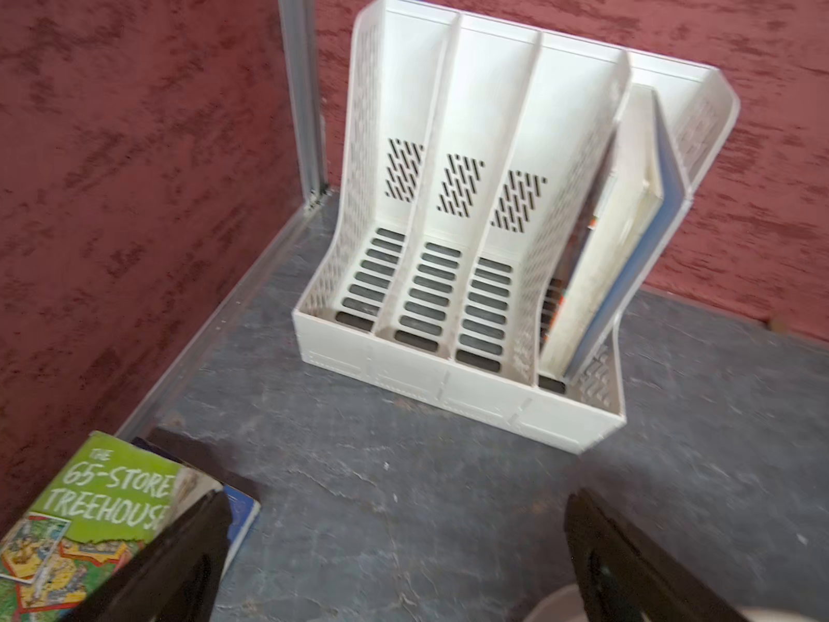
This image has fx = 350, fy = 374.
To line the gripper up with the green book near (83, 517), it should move 0.248 m left and 0.173 m down.
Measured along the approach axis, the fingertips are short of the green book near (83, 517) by 0.113 m.
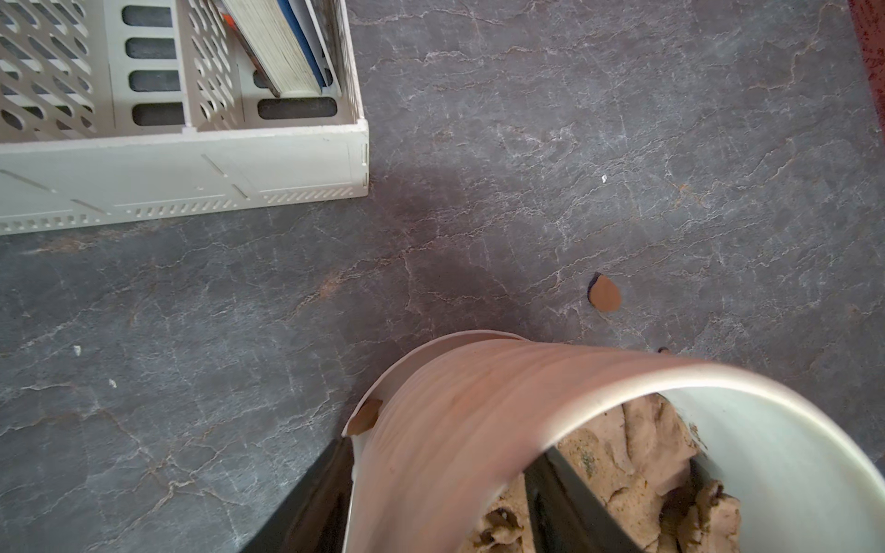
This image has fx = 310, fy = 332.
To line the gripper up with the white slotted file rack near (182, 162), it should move 0.132 m left and 0.064 m up.
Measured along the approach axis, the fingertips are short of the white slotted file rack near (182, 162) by 0.105 m.
